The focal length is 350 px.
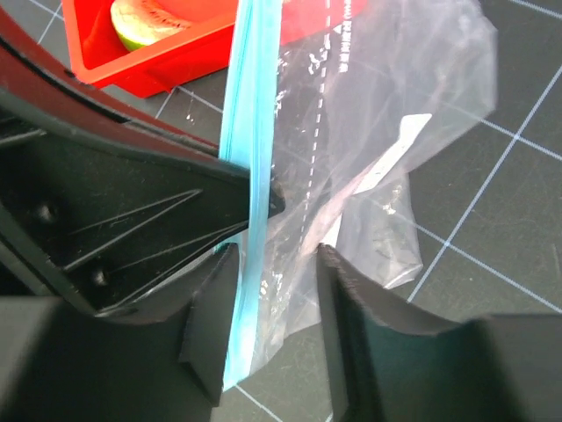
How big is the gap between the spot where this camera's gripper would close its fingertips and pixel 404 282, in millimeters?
191

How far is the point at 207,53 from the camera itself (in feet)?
1.043

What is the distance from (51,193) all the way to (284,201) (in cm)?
8.0

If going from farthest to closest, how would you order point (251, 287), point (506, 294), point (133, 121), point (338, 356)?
1. point (506, 294)
2. point (251, 287)
3. point (133, 121)
4. point (338, 356)

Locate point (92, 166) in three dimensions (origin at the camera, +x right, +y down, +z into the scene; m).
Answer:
(-0.054, -0.013, 0.098)

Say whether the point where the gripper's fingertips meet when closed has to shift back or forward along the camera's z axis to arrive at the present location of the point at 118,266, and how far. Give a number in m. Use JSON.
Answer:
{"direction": "back", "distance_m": 0.028}

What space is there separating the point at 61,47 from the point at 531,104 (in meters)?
0.512

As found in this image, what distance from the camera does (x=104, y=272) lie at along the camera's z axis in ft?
0.383

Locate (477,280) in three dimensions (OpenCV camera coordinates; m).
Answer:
(0.163, 0.059, 0.286)

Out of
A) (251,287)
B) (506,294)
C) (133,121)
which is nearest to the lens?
(133,121)

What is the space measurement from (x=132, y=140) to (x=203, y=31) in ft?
0.729

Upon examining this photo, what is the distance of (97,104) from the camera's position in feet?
0.335

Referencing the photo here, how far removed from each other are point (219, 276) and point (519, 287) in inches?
10.95

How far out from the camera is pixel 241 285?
144mm

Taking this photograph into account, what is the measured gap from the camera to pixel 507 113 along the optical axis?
29.2 centimetres

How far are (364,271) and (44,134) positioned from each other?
0.261 meters

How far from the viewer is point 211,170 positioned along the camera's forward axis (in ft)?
0.375

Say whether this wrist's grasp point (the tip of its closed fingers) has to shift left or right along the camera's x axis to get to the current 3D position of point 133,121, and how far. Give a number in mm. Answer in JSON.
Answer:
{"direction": "left", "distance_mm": 44}

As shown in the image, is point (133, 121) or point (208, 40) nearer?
point (133, 121)

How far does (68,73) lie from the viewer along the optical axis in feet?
0.345

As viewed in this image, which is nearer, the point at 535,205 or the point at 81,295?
the point at 81,295

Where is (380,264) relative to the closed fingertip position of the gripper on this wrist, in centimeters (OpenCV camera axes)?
(8.9, 2.9, 15.1)

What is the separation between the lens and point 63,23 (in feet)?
1.387

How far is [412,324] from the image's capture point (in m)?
0.070

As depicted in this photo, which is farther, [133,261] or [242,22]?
[133,261]

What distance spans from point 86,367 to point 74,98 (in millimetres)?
85

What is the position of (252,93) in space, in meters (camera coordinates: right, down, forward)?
(-0.009, -0.036, 0.104)
